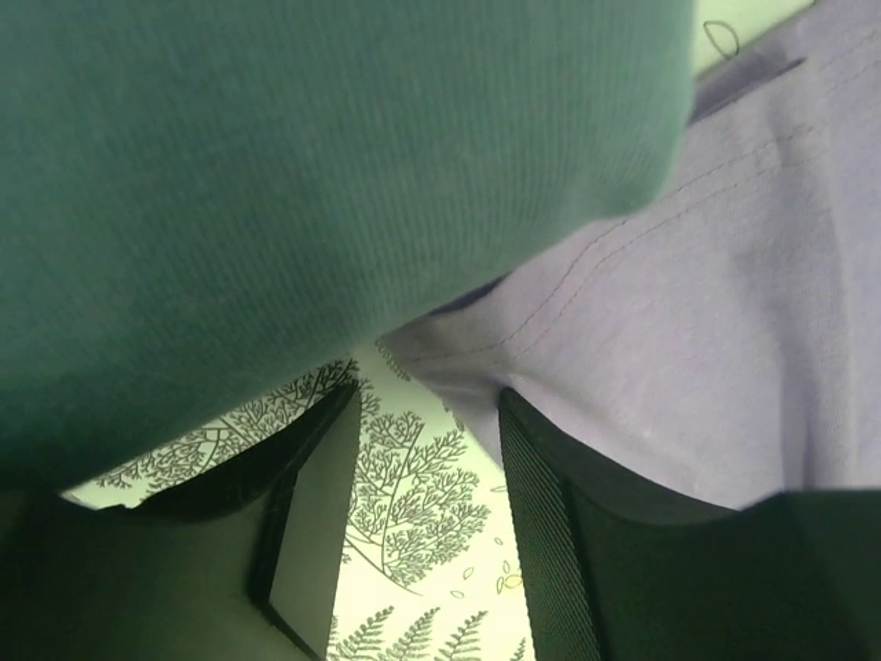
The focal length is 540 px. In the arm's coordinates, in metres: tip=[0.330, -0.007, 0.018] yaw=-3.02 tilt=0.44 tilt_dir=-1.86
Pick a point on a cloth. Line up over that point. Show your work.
Cloth: pixel (695, 336)
Where the gripper would land: (422, 392)
Gap right in the picture ≈ 0.076 m
Gap up in the picture ≈ 0.015 m
Picture right, in the arm's axes = (cos(yaw), sin(yaw)) = (cos(-3.02), sin(-3.02)) = (-0.993, -0.121)
Picture up, in the arm's axes = (-sin(yaw), cos(yaw)) = (0.121, -0.993)
Move = gap right * picture right + gap up * picture up = 0.076 * (-0.993, -0.121) + 0.015 * (0.121, -0.993) = (-0.074, -0.024) m
New position = tip + move = (0.330, -0.007) + (-0.074, -0.024) = (0.256, -0.031) m
Length of the move = sqrt((-0.074)^2 + (-0.024)^2) = 0.078 m
Lined up before the move (within 0.02 m)? 0.078 >= 0.02, so no
